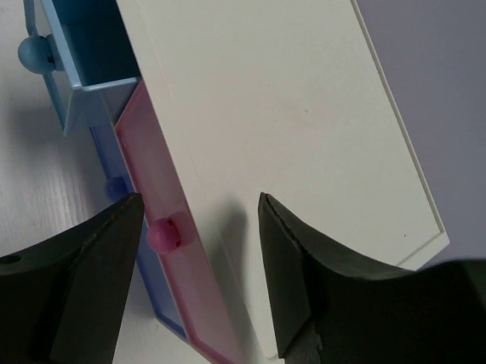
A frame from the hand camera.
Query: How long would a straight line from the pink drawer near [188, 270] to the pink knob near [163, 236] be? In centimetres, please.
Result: 2.4
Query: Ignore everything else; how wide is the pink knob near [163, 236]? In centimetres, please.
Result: 1.7
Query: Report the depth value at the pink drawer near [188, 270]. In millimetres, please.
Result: 180
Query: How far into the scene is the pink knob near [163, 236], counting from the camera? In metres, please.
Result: 0.174
